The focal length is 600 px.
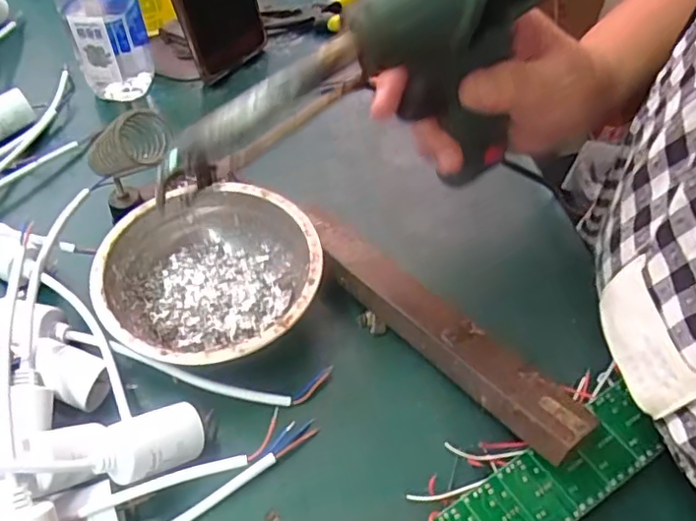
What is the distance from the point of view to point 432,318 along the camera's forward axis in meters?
0.33

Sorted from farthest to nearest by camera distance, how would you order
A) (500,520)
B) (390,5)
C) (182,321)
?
(182,321) > (500,520) > (390,5)

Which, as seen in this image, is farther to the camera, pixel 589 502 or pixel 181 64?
pixel 181 64

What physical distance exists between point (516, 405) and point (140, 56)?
0.40 meters

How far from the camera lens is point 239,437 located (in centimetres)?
31.6

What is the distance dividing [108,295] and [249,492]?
13.4 centimetres

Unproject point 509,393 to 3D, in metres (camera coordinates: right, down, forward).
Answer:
(0.076, 0.064, 0.293)

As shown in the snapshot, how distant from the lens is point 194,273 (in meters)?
0.36

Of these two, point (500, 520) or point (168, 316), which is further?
point (168, 316)

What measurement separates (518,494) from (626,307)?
101mm

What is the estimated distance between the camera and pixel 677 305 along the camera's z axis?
229 millimetres

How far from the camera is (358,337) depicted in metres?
0.35

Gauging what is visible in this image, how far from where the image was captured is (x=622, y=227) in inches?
10.52

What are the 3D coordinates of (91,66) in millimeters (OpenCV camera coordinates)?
(-203, -153, 460)

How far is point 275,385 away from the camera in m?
0.32

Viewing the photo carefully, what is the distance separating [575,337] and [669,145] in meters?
0.14

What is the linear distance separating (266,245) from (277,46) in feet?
0.75

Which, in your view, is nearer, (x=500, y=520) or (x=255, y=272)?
(x=500, y=520)

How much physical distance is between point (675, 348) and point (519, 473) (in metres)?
0.10

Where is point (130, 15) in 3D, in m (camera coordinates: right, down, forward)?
(-0.172, -0.194, 0.466)

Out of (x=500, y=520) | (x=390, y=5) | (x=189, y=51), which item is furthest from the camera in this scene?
(x=189, y=51)

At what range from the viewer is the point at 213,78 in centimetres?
48.8

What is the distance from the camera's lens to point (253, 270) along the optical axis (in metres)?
0.38
